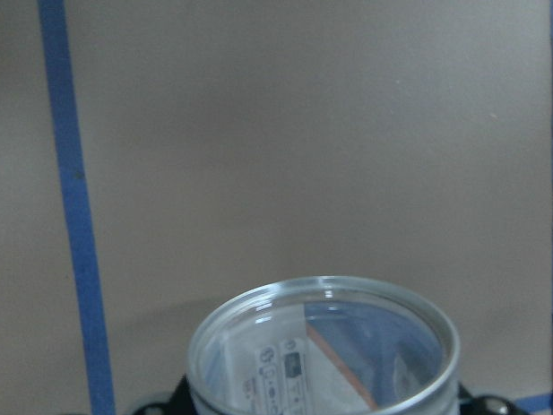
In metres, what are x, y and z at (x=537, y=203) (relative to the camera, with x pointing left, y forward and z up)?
(-0.138, 0.219, 0.002)

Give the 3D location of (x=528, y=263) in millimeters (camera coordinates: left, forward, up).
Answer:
(-135, 221, -30)

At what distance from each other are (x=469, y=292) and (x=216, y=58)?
0.557 feet

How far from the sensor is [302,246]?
0.194 metres

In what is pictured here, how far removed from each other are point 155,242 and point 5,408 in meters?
0.092

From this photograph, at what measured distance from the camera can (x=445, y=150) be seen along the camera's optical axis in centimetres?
20.5

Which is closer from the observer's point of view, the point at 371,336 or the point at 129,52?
the point at 129,52

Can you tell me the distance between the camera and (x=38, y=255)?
6.68 inches

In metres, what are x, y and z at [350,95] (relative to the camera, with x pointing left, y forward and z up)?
(-0.034, 0.192, 0.052)

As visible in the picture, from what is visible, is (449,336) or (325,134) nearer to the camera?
(325,134)

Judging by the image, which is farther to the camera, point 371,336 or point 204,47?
point 371,336

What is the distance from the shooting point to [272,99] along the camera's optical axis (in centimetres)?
18.5

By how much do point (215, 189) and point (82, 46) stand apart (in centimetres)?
7.8

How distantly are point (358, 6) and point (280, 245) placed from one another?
0.114 meters

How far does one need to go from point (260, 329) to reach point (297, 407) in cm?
4.2

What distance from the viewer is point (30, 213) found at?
0.550 feet

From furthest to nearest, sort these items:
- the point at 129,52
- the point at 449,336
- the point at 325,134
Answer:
the point at 449,336
the point at 325,134
the point at 129,52

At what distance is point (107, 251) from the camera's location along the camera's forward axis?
6.90 inches

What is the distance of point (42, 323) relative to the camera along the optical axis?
0.172 metres

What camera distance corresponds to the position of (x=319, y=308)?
0.659ft

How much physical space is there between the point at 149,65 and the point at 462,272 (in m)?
0.179

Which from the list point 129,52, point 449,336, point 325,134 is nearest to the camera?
point 129,52

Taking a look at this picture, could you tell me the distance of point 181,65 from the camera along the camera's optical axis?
175 mm
